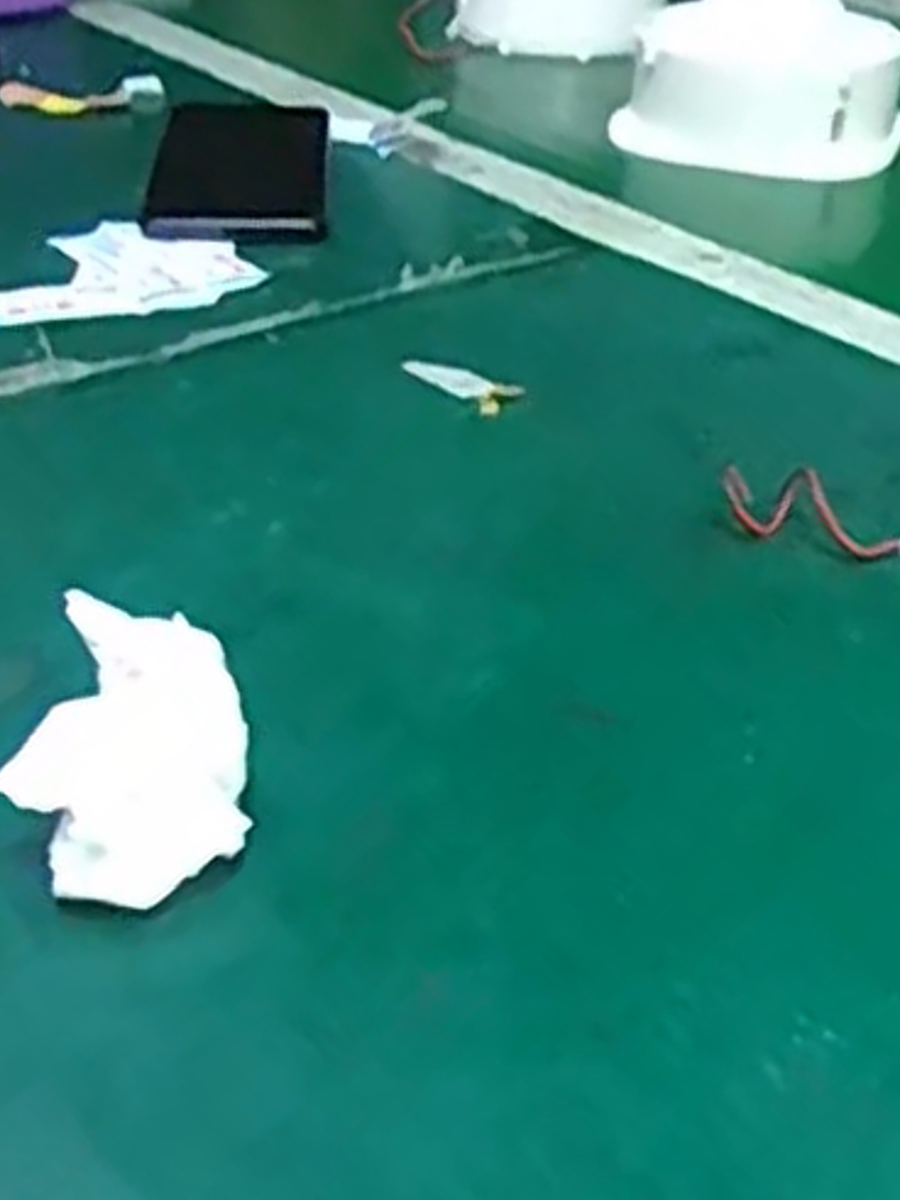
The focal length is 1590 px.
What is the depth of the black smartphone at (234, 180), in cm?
68.3
